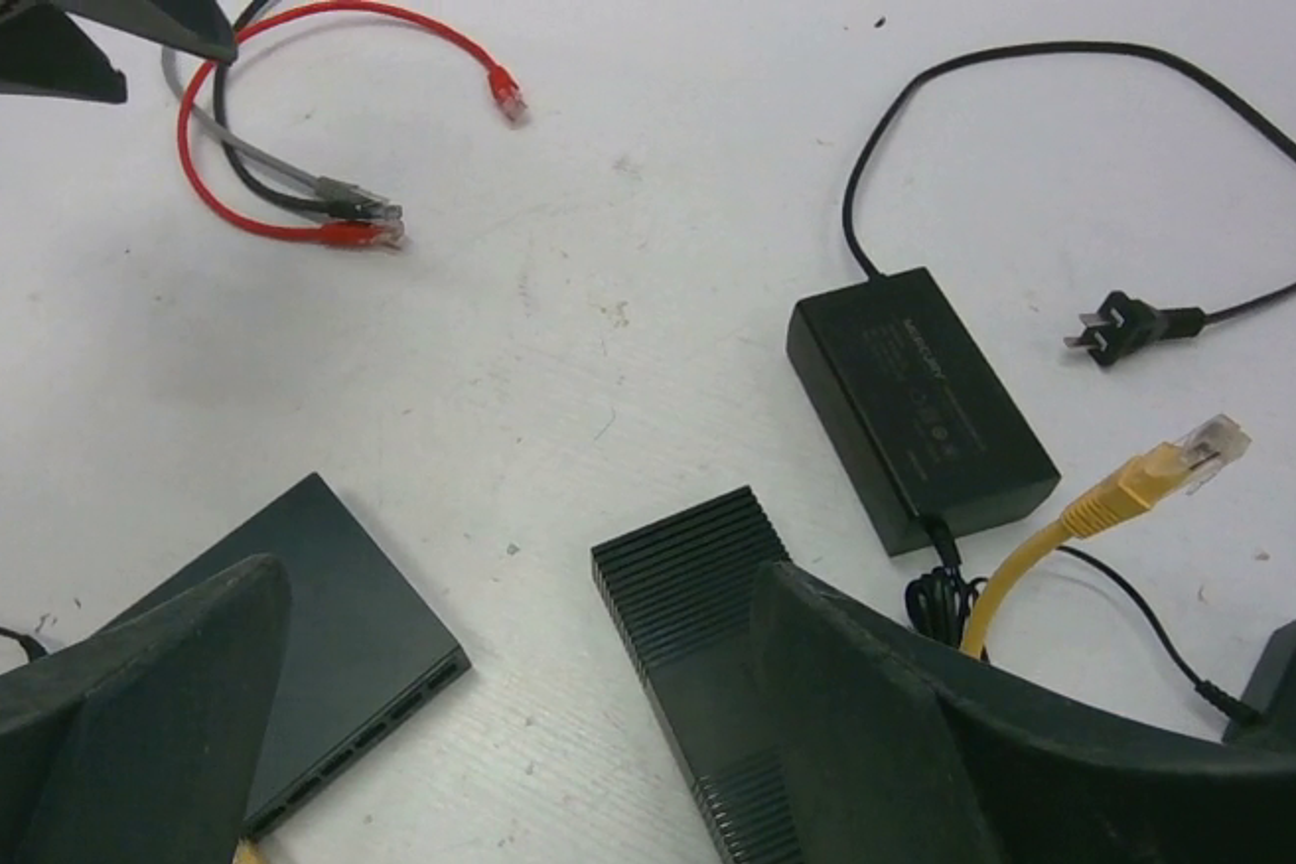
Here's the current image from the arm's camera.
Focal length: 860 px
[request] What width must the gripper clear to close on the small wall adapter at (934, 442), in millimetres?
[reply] 64 mm.
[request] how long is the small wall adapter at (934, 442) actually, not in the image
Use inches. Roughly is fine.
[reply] 4 in.
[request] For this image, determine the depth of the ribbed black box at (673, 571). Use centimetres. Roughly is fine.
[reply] 31 cm.
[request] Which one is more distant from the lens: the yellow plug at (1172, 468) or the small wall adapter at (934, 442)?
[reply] The small wall adapter.
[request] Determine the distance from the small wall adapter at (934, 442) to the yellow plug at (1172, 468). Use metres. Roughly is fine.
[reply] 0.13 m.
